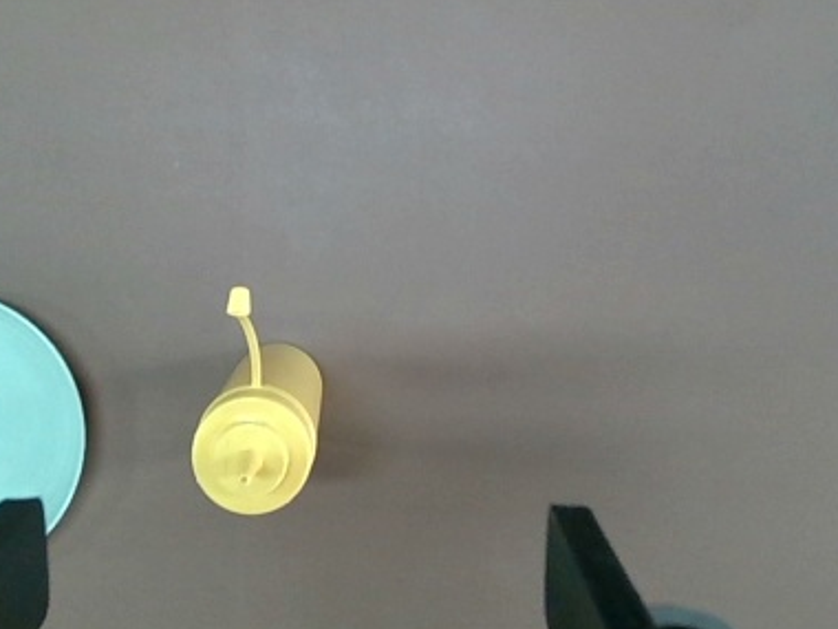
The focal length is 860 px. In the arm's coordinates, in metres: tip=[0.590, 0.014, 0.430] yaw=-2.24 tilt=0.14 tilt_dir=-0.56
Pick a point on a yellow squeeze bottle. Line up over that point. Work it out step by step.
Yellow squeeze bottle: at (254, 442)
Where the gripper would land: (349, 315)
Offset right in the picture ≈ -0.045 m
Offset up in the picture ≈ -0.047 m
Picture right, in the arm's axes = (cos(yaw), sin(yaw)) = (cos(-2.24), sin(-2.24)) = (-0.620, -0.784)
Picture up, in the arm's axes = (-sin(yaw), cos(yaw)) = (0.784, -0.620)
Move = offset right × picture right + offset up × picture up = -0.045 × (-0.620, -0.784) + (-0.047) × (0.784, -0.620) = (-0.009, 0.064) m
Goal = tip + move = (0.590, 0.014) + (-0.009, 0.064) = (0.581, 0.078) m
Distance to move = √((-0.009)² + 0.064²) = 0.065 m
Lined up to begin with (within 0.02 m)? 0.065 ≥ 0.02, so no
